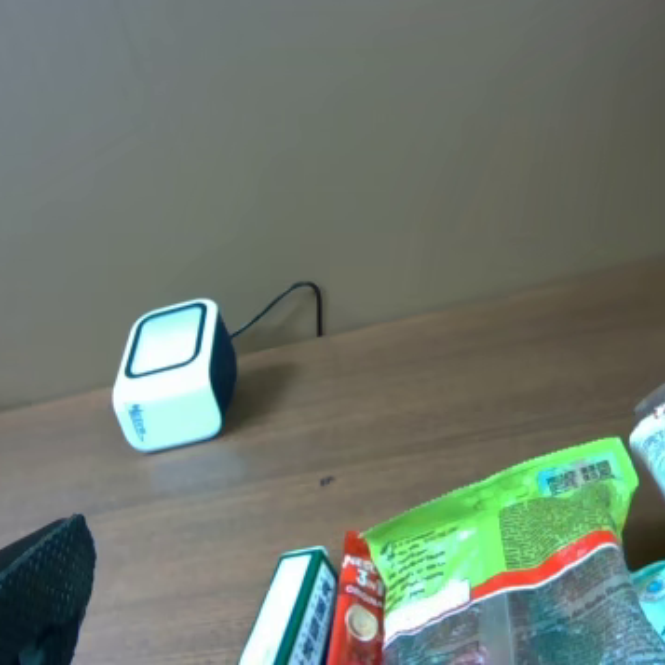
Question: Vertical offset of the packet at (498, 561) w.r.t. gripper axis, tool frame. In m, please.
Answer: Down by 0.134 metres.

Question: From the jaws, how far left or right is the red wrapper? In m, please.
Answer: Left by 0.013 metres.

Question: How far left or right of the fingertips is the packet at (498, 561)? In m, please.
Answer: Right by 0.050 metres.

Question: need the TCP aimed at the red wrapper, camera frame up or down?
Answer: Down.

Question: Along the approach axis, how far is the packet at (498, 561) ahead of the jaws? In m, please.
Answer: 0.129 metres.

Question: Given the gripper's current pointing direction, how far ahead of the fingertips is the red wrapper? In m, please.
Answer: 0.130 metres.

